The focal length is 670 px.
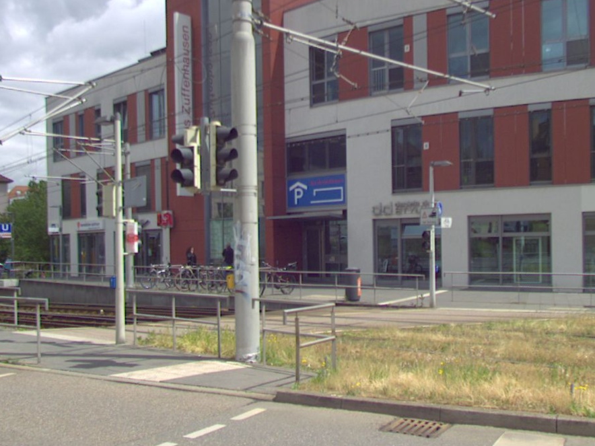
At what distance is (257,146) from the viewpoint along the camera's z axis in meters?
9.69

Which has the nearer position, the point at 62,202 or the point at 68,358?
the point at 68,358

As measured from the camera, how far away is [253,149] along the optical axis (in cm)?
959

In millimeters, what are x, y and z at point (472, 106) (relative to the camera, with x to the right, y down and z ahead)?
(6592, -4274, 25613)

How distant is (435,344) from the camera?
442 inches

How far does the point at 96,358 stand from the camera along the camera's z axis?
10.7 metres

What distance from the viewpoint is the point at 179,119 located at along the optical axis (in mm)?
33258

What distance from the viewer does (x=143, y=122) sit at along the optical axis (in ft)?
128

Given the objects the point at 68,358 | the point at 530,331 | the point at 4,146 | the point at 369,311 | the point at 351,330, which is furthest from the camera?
the point at 369,311

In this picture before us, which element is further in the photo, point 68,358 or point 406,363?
point 68,358

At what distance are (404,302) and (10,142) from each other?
12868mm

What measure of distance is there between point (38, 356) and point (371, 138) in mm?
19073

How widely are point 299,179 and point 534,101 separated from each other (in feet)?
34.9

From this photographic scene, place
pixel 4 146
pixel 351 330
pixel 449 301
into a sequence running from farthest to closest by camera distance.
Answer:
pixel 449 301
pixel 4 146
pixel 351 330

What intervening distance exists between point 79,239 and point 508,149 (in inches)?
1176

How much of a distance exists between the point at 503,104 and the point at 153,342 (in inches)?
672

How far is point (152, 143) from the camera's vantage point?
126 ft

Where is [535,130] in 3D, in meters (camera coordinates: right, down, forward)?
(8.66, -3.27, 24.64)

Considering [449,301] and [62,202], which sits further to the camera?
[62,202]

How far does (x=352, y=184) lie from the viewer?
28433 mm

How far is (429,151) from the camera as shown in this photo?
1041 inches

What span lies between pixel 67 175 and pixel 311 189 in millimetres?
22626

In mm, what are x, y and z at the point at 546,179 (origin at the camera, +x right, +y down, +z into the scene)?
(8976, -1533, 24442)
